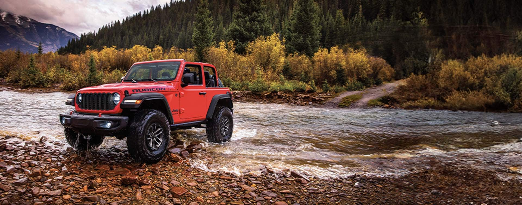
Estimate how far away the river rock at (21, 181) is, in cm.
409.0
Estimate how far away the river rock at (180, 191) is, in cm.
404.3
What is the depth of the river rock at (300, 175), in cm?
504.7
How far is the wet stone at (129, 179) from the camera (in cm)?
419.5
